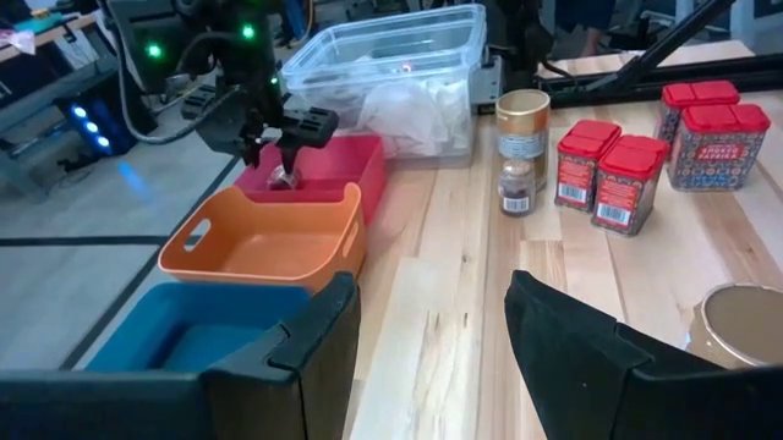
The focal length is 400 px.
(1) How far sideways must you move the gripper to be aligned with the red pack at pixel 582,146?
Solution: Right: 18.8 centimetres.
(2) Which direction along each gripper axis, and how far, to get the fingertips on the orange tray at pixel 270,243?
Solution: Left: 17.3 centimetres, down: 14.6 centimetres, forward: 38.1 centimetres.
